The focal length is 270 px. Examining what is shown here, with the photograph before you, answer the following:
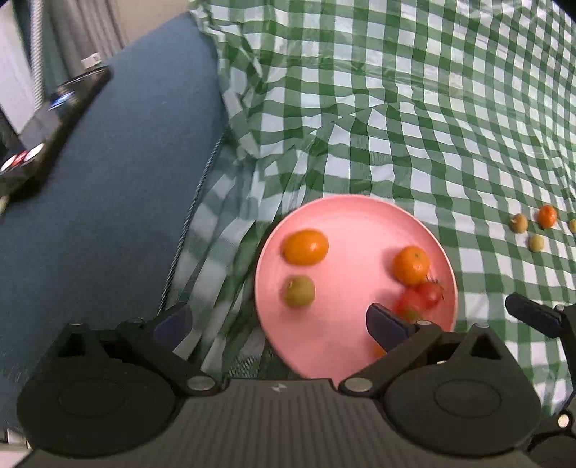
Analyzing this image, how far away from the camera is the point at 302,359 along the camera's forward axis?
0.682ft

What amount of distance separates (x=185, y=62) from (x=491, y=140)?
52.6 cm

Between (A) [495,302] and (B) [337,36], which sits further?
(B) [337,36]

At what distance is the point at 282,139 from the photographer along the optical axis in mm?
348

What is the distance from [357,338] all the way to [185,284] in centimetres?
15.9

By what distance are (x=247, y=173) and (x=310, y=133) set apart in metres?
0.114

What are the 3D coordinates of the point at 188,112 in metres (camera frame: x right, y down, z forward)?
(-0.090, -0.125, 0.230)

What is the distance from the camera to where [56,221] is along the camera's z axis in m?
0.122

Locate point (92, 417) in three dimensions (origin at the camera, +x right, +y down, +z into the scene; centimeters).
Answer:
(-4.1, 3.9, 3.7)

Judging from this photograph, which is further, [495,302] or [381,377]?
[495,302]

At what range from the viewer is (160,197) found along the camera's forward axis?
0.202m

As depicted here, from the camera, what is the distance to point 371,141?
1.167 ft

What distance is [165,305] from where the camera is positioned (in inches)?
8.13

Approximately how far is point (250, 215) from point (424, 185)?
0.236 metres

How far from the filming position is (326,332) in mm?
226

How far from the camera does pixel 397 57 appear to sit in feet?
1.261

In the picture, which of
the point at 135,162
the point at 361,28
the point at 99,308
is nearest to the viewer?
the point at 99,308

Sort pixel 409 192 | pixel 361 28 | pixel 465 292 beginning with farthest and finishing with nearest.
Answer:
pixel 361 28, pixel 409 192, pixel 465 292

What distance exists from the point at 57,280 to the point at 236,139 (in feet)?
0.815

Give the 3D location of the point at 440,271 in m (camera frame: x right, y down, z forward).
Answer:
(0.164, 0.032, 0.238)

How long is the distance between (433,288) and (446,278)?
2.6 centimetres

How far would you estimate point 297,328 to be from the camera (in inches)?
8.88

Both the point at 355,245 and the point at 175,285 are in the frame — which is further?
the point at 355,245
